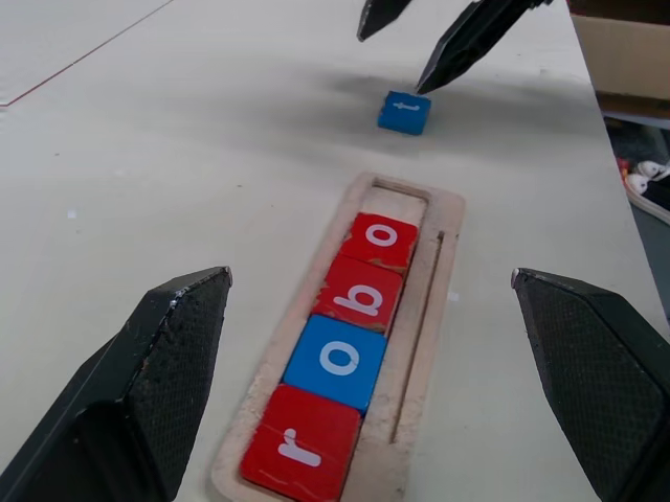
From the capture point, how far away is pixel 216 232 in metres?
0.198

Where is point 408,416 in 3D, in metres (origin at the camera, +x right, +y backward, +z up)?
(0.026, -0.141, -0.057)

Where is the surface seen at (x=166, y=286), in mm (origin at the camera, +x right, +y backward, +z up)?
(-32, -80, -7)

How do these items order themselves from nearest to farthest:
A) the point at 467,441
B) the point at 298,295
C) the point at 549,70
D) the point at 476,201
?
1. the point at 467,441
2. the point at 298,295
3. the point at 476,201
4. the point at 549,70

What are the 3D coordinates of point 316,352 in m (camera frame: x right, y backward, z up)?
(-0.006, -0.150, -0.037)

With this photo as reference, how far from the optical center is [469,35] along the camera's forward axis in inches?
8.38

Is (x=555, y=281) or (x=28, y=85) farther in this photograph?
(x=28, y=85)

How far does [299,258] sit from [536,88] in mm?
251

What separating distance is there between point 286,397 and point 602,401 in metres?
0.096

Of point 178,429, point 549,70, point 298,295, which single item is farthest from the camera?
point 549,70

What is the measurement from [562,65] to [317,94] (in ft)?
0.746

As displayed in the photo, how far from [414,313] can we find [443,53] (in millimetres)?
145

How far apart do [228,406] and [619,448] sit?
0.117 metres

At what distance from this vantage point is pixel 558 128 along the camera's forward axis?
0.917ft

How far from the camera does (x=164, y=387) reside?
0.220ft

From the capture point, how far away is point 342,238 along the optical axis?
0.195 metres

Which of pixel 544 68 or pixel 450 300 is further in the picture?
pixel 544 68

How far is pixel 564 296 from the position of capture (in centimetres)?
8.0

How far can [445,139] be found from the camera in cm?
25.7

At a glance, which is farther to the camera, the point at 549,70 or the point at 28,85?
the point at 549,70

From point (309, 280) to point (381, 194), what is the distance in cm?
6.9

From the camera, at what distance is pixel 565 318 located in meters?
0.079

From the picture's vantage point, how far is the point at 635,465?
60 mm
